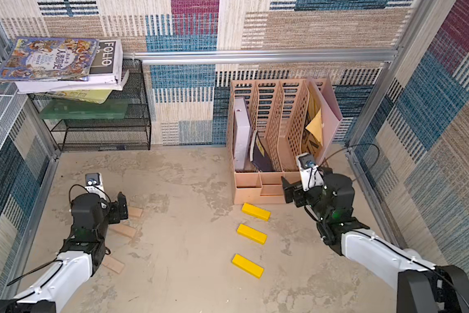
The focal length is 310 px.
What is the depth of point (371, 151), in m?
1.148
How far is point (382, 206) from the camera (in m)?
1.097
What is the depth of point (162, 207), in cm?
105.7
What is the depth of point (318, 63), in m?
1.008
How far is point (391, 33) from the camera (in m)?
0.929
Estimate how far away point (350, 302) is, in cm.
85.5
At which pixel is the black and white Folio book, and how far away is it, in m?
(106, 73), 0.814 m
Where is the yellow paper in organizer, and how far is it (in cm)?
(315, 126), 92.3 cm
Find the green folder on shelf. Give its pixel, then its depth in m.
(110, 109), 1.020 m
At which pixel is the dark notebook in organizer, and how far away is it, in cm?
(262, 158), 109.9 cm
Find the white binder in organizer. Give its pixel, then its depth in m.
(242, 122), 1.007 m
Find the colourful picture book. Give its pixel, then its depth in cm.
(28, 59), 83.0 cm
